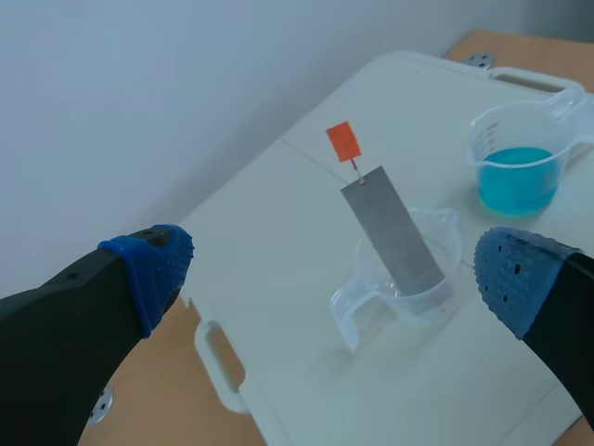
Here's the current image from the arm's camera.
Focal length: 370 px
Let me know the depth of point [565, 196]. 0.377 meters
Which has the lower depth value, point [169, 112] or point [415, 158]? Point [415, 158]
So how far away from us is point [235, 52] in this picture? 0.675 meters
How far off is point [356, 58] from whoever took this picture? 0.826 meters
